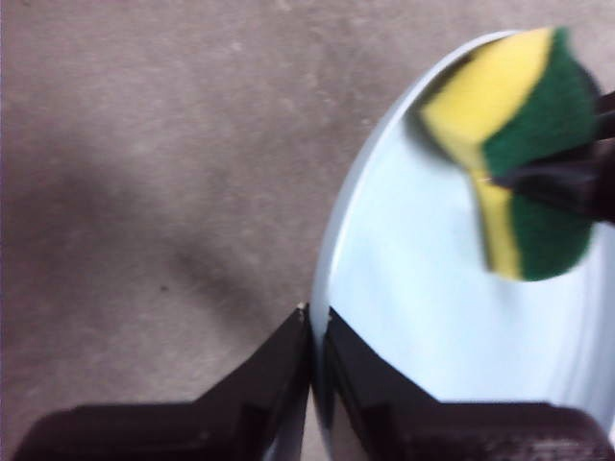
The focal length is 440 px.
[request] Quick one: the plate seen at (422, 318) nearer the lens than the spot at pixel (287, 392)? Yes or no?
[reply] no
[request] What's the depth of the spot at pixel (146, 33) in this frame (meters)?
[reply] 0.361 m
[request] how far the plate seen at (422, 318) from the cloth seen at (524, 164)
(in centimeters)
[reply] 7.2 cm
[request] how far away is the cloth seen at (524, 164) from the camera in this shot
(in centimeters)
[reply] 17.1 cm
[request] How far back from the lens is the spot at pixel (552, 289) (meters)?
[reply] 0.212 m
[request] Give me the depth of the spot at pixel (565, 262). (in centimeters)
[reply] 18.8 cm
